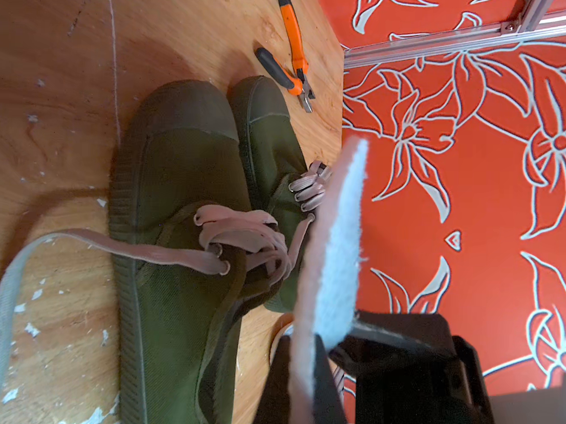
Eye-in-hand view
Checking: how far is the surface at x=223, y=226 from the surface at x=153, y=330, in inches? 2.8 in.
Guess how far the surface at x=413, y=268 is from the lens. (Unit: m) 0.690 m.
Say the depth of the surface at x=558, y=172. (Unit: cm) 55.8 cm.
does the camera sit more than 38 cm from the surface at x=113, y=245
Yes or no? No.
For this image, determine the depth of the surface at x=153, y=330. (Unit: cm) 18.1 cm.
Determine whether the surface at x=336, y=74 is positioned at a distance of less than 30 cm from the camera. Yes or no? No.
